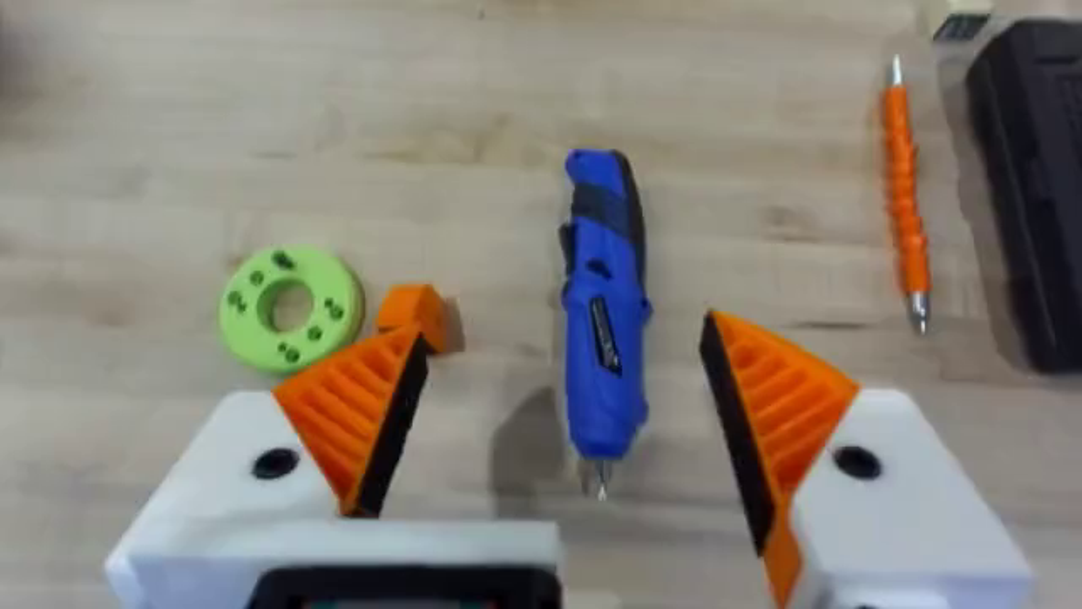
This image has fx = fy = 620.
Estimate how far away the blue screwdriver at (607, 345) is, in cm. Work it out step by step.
Real size ~ 19.8 cm
Endpoints: (600, 152), (612, 463)
Apparent size = sqrt((612 - 600)**2 + (463 - 152)**2) = 311 px
Depth = focal length * real size / apparent size = 620 * 19.8 / 311 = 39.5 cm
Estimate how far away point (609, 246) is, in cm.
38.6
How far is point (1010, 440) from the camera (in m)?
0.385
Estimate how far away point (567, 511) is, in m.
0.382
